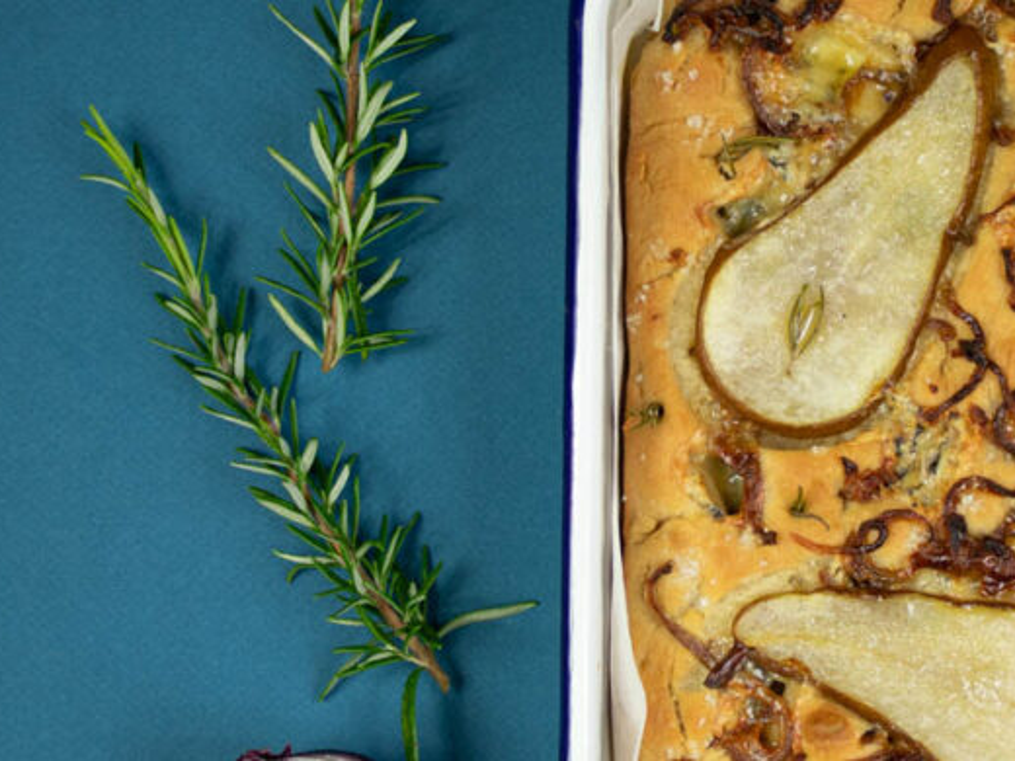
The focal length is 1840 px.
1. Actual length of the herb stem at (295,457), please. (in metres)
Around 0.172 meters
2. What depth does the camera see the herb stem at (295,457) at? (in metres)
Around 0.479 meters
